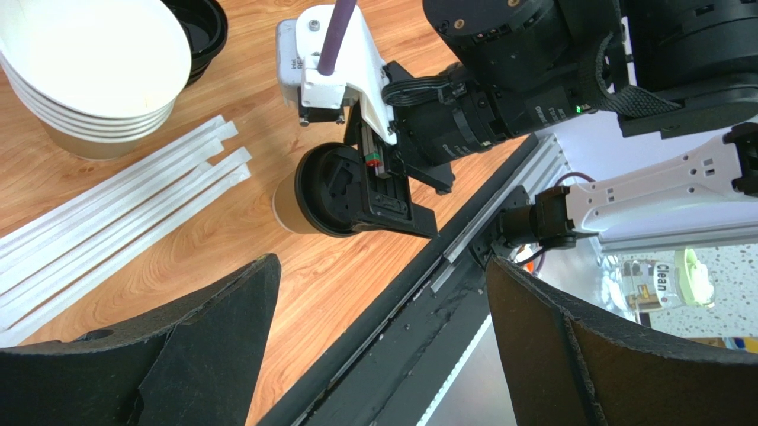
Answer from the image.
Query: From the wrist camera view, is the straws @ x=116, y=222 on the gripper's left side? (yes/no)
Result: yes
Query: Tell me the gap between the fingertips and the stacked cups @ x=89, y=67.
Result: roughly 195 millimetres
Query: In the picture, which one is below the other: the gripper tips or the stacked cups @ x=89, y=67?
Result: the gripper tips
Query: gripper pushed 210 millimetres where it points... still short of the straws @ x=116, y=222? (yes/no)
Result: no
